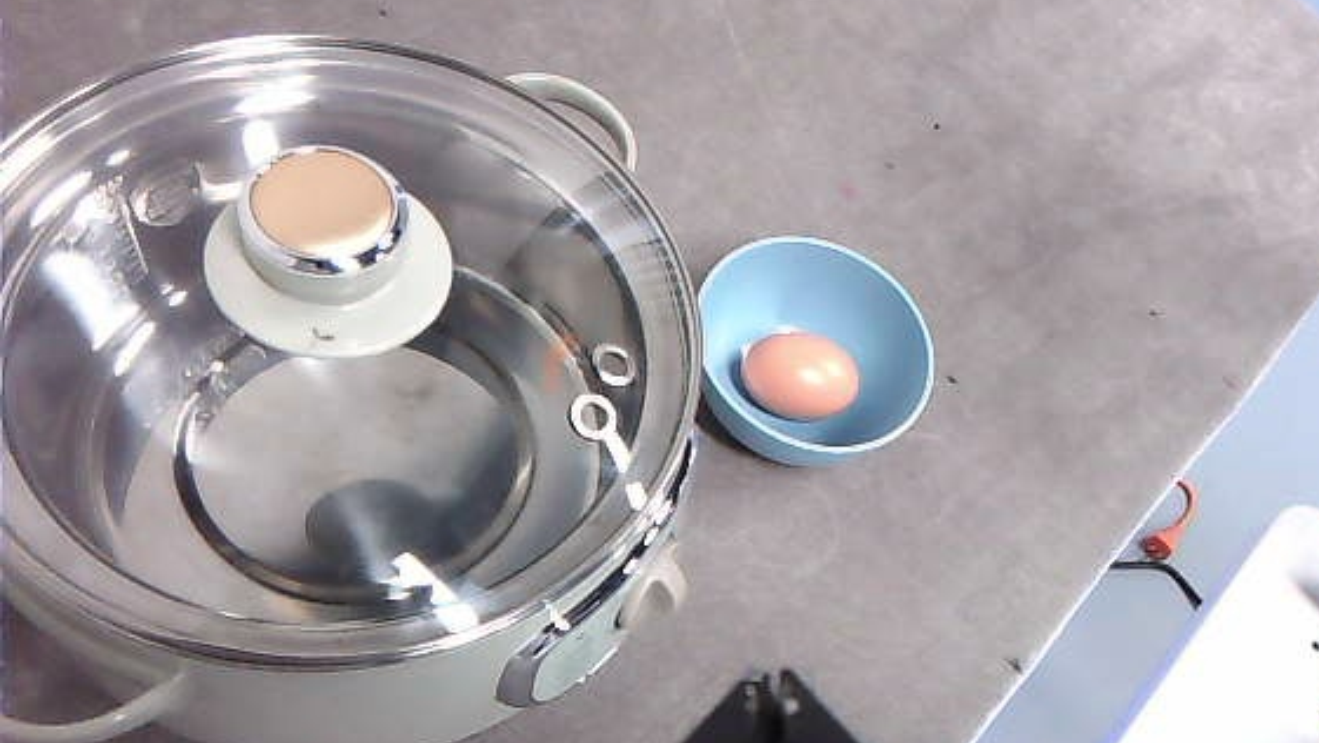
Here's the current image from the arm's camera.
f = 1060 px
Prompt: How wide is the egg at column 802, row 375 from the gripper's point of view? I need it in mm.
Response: approx. 58 millimetres

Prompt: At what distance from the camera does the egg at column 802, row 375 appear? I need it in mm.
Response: approx. 509 millimetres

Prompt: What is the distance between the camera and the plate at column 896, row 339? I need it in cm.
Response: approx. 53.2 centimetres

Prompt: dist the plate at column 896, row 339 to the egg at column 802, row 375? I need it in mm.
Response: approx. 57 millimetres

